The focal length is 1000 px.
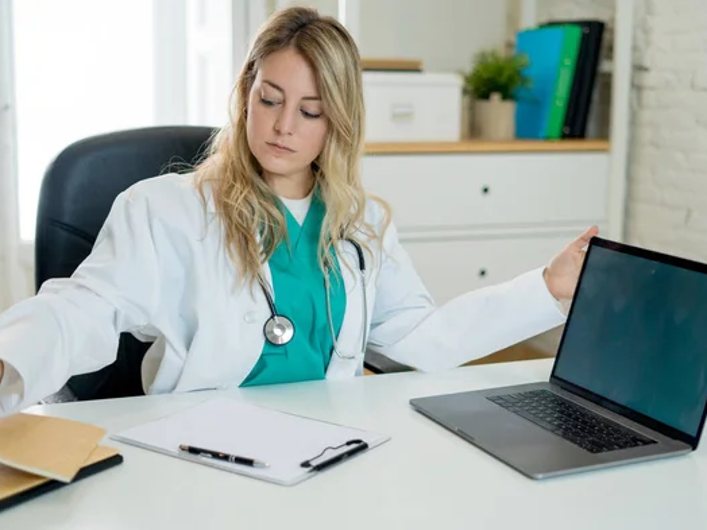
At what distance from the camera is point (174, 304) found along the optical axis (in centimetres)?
151

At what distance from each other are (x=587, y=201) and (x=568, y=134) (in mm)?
215

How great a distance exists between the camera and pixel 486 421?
125 centimetres

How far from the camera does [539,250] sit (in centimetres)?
294

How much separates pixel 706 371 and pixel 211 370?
690mm

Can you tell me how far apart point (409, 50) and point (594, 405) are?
2.14 meters

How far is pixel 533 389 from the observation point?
139 centimetres

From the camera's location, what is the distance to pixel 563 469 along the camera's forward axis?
3.58ft

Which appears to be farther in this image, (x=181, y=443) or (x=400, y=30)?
(x=400, y=30)

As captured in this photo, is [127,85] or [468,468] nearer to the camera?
[468,468]

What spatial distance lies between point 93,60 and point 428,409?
214 cm

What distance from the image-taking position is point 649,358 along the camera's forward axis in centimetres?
124

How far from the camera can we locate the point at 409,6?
323cm

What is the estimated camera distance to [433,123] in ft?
9.50

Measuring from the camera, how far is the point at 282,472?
3.52 feet

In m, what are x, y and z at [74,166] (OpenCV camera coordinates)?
(-0.46, -0.16, 1.66)

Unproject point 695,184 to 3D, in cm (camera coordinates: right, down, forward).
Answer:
(94, -22, 276)

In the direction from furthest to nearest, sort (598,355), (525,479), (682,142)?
(682,142), (598,355), (525,479)

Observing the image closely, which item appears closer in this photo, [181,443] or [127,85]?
[181,443]

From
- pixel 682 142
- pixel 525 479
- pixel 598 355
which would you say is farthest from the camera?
pixel 682 142

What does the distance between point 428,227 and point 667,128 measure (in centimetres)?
74

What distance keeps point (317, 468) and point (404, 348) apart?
52cm

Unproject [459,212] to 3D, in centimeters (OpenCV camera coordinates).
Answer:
(30, -15, 283)
